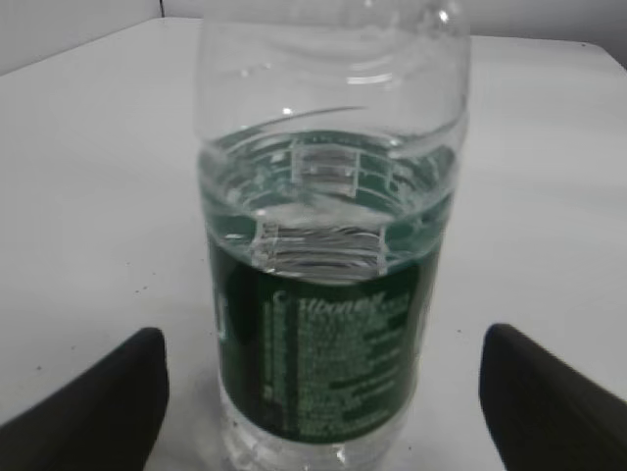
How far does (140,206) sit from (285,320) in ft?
0.586

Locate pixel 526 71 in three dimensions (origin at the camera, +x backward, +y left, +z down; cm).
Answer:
(-48.1, -21.1, -14.7)

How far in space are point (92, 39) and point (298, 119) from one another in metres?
0.353

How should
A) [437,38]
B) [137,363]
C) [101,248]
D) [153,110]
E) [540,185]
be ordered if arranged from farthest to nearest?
[437,38], [153,110], [540,185], [101,248], [137,363]

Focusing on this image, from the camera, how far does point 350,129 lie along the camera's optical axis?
1.126ft

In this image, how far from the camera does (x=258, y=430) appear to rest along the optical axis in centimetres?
12.2

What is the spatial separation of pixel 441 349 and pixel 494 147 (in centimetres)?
19.6

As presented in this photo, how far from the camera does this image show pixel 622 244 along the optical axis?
0.231 m

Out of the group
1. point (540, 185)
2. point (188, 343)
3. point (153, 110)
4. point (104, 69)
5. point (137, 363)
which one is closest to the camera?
point (137, 363)

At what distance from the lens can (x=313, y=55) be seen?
48.4cm

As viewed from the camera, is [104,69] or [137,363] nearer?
[137,363]

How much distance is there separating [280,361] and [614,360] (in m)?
0.133

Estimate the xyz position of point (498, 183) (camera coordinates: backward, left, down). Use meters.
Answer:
(-0.284, -0.108, -0.021)

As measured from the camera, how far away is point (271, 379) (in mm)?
109

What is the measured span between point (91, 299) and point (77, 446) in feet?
0.418

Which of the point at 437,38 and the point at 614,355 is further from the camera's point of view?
the point at 437,38

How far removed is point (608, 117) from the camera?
37.9 centimetres

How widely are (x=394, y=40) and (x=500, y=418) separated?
531mm

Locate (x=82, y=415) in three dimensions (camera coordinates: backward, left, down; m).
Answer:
(-0.076, 0.036, 0.030)

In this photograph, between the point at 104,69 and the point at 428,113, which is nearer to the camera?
the point at 428,113

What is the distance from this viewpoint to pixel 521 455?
91 millimetres

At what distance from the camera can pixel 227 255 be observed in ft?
0.321

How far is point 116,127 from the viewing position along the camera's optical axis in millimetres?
344
